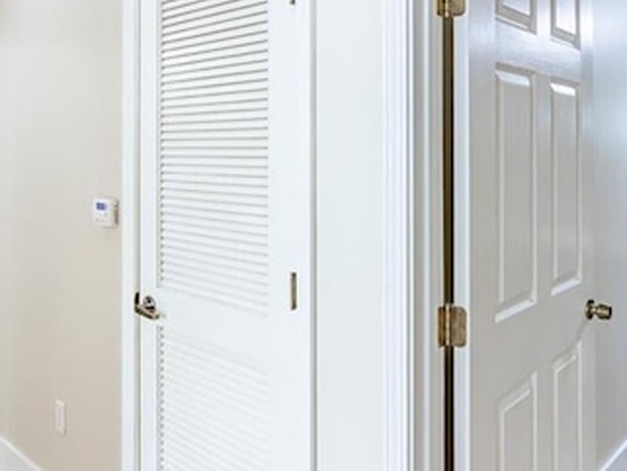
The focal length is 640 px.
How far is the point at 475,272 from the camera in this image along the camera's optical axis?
4.58 ft

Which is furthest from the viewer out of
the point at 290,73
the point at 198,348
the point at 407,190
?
the point at 198,348

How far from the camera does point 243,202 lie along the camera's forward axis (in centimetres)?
171

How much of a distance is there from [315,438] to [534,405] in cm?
59

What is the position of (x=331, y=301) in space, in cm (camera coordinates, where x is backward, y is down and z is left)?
(-149, 16, -4)

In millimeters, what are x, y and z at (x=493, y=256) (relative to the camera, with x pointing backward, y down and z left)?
(-1457, 49, -416)

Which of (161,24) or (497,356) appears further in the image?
(161,24)

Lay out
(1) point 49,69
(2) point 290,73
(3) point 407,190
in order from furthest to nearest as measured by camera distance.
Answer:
(1) point 49,69
(2) point 290,73
(3) point 407,190

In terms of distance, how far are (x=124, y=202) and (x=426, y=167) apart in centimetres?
118

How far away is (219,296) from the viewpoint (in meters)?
1.79

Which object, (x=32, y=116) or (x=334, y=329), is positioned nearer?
(x=334, y=329)

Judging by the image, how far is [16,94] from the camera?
109 inches

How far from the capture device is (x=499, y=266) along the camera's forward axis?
4.85ft

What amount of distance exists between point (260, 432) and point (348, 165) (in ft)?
2.47

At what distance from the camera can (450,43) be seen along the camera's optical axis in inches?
53.9

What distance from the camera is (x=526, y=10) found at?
1.59 metres

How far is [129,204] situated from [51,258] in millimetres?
684

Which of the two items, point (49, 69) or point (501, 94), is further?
point (49, 69)

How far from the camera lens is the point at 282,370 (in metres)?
1.61

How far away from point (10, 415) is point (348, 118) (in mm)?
2321

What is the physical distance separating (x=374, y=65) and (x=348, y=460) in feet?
2.91

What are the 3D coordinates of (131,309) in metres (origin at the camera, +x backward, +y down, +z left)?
(-2.10, 0.24, 0.59)

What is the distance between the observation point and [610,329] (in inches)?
103
